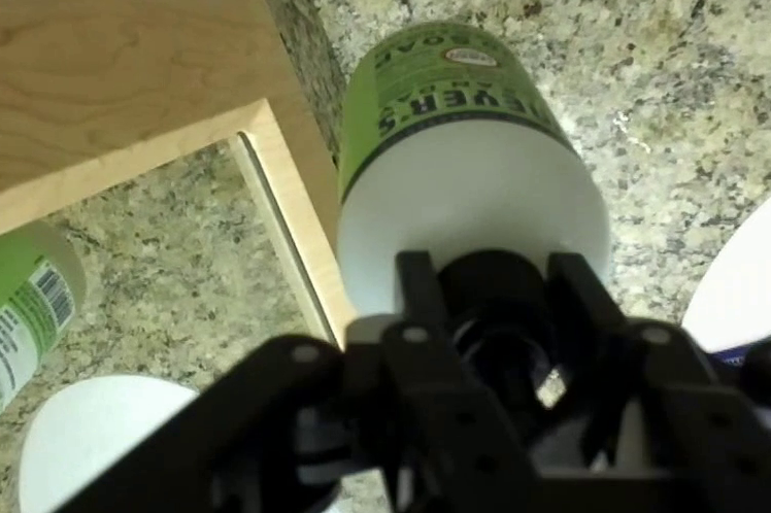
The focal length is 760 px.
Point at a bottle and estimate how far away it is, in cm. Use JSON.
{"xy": [465, 176], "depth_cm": 17.1}
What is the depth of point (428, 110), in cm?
18.5
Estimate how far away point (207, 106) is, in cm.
31.2
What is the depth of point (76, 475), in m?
0.651
